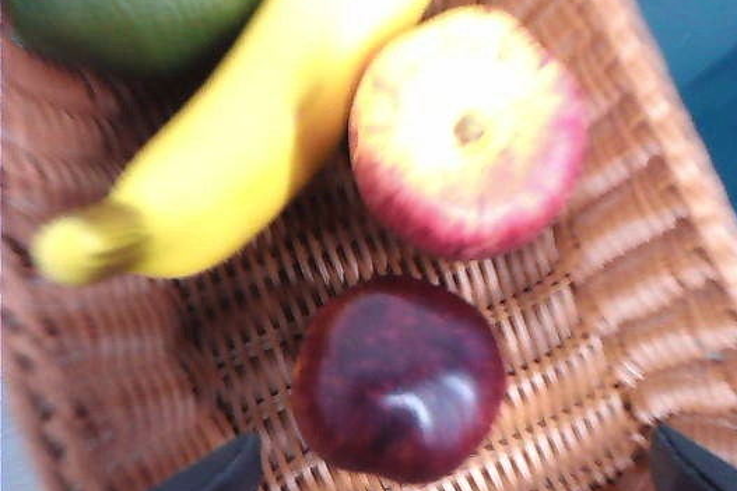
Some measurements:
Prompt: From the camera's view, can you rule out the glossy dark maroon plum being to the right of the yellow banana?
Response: No

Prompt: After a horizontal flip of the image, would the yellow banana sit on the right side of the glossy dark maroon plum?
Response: Yes

